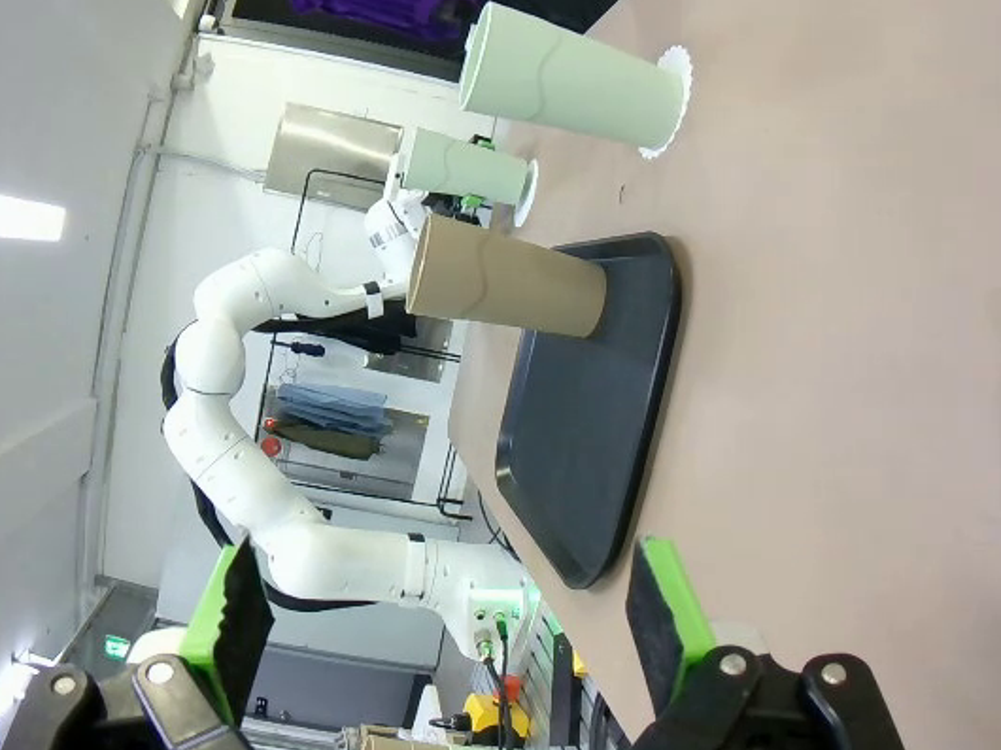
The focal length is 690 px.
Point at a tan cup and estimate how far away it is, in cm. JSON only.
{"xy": [473, 272], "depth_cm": 53.1}
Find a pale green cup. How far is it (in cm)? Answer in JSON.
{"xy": [535, 72], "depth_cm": 44.6}
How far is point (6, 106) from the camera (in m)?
2.18
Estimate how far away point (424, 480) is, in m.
4.42
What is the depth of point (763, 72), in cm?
35.8
